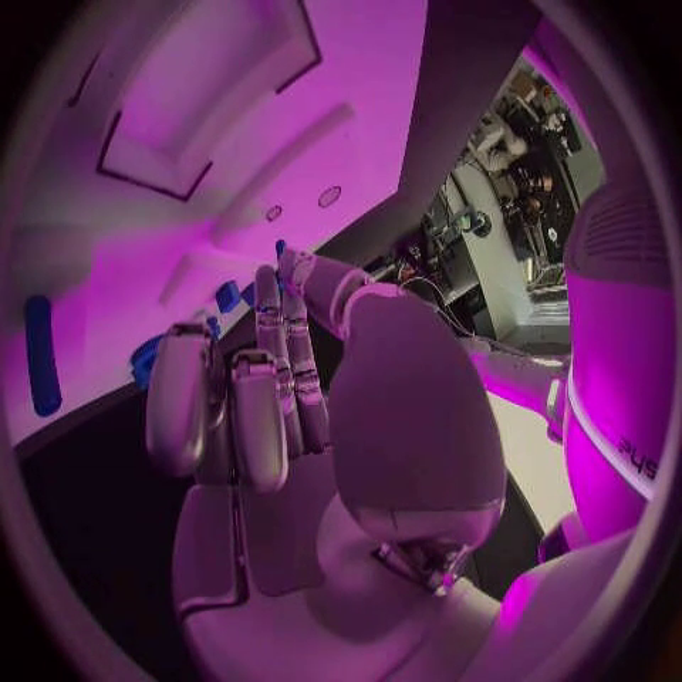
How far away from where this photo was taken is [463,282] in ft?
4.206

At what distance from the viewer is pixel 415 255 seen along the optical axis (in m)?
0.585

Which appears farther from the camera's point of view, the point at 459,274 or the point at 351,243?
the point at 459,274

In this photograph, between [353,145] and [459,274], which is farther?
[459,274]

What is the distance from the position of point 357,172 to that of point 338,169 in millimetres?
26

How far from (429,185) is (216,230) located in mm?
314

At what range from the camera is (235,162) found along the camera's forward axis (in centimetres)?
7.1

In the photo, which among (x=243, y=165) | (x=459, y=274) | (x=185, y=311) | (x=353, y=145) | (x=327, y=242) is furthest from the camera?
(x=459, y=274)

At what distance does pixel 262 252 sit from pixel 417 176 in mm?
211

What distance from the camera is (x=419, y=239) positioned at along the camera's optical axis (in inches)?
21.05

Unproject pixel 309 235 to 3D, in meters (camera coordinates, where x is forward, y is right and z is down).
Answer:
(0.192, -0.029, -0.090)

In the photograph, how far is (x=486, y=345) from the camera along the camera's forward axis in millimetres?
394

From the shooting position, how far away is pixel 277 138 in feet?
0.238

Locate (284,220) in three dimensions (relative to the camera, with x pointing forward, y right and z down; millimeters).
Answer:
(141, -41, -78)

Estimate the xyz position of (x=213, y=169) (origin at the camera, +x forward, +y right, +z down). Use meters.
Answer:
(0.065, -0.057, -0.064)

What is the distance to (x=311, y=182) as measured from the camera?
0.118 metres

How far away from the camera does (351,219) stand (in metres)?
0.224

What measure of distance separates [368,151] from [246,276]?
146mm

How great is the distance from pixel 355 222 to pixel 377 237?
0.516ft

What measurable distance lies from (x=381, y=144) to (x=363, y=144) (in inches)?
0.82

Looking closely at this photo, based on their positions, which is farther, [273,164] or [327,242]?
[327,242]

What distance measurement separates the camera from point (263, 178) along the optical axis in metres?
0.090

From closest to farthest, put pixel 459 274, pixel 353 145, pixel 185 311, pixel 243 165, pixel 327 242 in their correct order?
pixel 243 165 < pixel 353 145 < pixel 185 311 < pixel 327 242 < pixel 459 274
